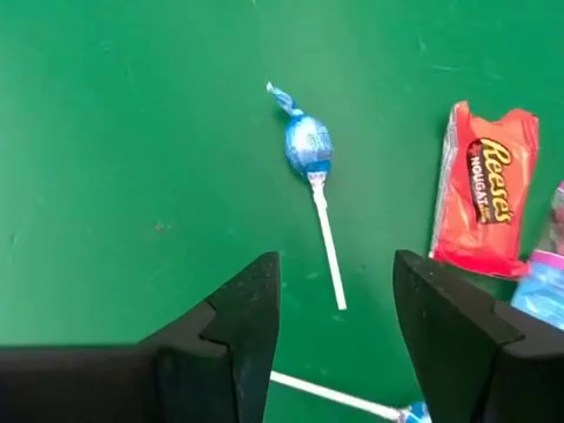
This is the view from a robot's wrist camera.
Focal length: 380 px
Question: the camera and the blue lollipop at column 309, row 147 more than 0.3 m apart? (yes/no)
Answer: no

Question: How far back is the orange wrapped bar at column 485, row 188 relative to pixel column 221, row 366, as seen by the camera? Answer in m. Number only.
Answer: 0.085

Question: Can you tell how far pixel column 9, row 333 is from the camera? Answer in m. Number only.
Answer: 0.160

